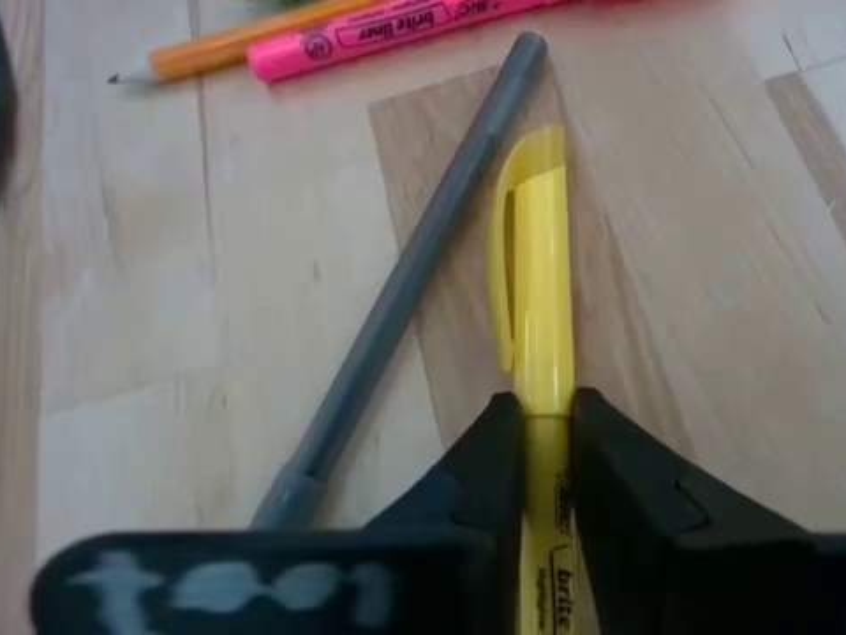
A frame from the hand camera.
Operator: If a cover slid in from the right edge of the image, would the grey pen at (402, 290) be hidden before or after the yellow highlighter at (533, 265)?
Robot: after
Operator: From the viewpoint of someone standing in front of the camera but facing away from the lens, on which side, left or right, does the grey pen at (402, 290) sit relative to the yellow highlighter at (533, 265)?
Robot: left
